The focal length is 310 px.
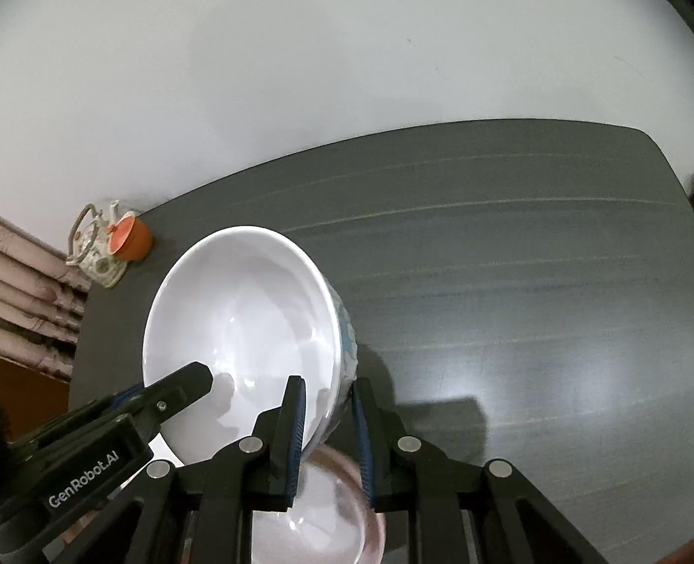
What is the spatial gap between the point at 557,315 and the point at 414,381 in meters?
0.147

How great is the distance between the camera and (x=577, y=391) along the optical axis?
0.644ft

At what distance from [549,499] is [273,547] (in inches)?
8.98

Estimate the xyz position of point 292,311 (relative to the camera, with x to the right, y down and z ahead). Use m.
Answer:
(-0.028, 0.015, 0.152)

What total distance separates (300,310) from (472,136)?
33.1 cm

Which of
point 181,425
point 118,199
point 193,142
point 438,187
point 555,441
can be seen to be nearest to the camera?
point 181,425

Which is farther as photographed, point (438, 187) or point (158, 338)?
point (438, 187)

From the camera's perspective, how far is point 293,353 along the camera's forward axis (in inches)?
5.94

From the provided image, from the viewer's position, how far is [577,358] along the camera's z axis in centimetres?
20.7

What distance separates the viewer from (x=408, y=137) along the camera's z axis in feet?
1.198

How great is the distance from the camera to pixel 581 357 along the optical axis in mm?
206

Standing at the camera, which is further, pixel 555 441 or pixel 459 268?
pixel 459 268

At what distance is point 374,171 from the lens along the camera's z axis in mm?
359

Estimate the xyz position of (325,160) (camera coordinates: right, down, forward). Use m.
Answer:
(-0.027, -0.167, 0.395)

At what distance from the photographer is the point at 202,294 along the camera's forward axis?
14.6 centimetres

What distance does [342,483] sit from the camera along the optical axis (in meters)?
0.167

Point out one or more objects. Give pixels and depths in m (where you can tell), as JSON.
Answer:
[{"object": "pink-rimmed bowl", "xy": [327, 541]}, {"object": "dark grey table", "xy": [525, 269], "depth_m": 0.254}]

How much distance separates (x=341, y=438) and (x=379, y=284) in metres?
0.150
